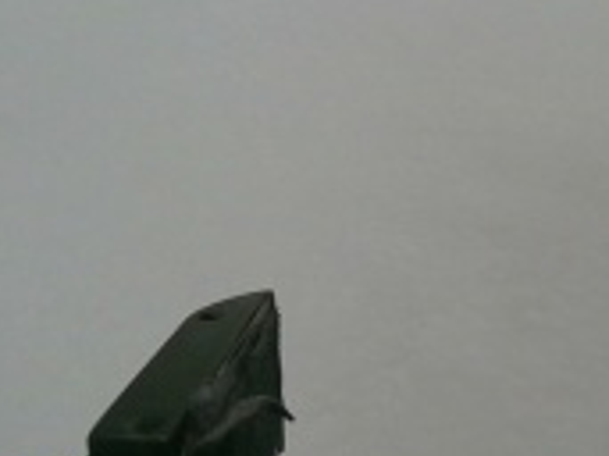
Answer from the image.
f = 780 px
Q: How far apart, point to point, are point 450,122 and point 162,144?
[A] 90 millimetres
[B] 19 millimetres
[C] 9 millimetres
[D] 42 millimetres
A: [A] 90 millimetres
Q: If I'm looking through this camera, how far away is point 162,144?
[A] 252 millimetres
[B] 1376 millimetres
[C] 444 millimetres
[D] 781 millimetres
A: [A] 252 millimetres
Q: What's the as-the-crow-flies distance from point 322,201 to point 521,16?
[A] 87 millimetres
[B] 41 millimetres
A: [A] 87 millimetres
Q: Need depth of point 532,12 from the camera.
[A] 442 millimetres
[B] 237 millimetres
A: [B] 237 millimetres
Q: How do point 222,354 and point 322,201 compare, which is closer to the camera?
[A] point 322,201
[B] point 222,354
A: [B] point 222,354
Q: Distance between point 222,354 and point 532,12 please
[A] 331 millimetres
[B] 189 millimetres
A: [B] 189 millimetres
